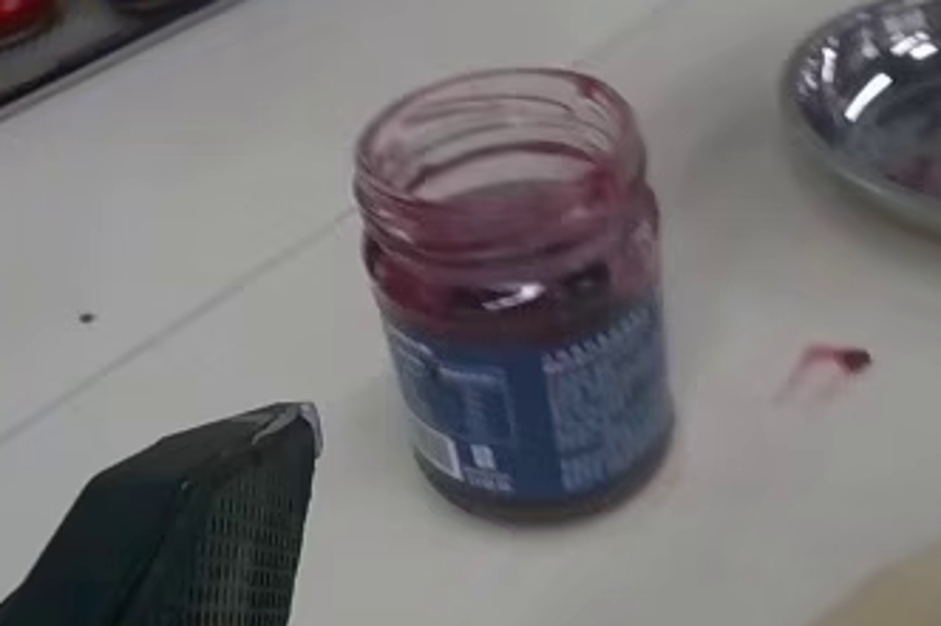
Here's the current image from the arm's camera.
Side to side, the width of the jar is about 5 cm.
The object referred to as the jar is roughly 9 cm long.
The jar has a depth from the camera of 20 cm.
